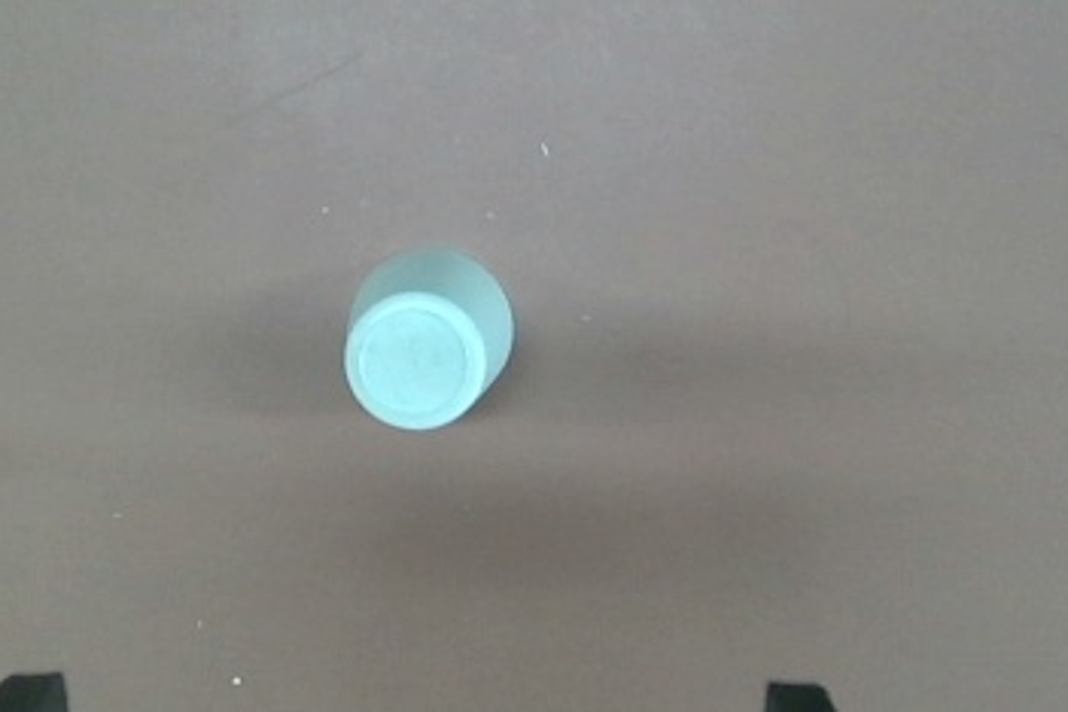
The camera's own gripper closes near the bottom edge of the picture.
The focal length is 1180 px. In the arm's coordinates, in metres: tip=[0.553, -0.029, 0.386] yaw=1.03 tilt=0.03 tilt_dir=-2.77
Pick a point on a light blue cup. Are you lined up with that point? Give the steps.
Light blue cup: at (427, 351)
Spot straight below the gripper: (490, 349)
Gap right in the image ≈ -0.024 m
Gap up in the image ≈ 0.002 m
Image right, in the arm's axes = (cos(yaw), sin(yaw)) = (cos(1.03), sin(1.03)) = (0.515, 0.857)
Image up, in the arm's axes = (-sin(yaw), cos(yaw)) = (-0.857, 0.515)
Move = gap right · image right + gap up · image up = -0.024 · (0.515, 0.857) + 0.002 · (-0.857, 0.515) = (-0.014, -0.020) m
Goal = tip + move = (0.553, -0.029) + (-0.014, -0.020) = (0.539, -0.049) m
Length of the move = √((-0.014)² + (-0.020)²) = 0.024 m
Lined up (within 0.02 m)? 0.024 ≥ 0.02, so no
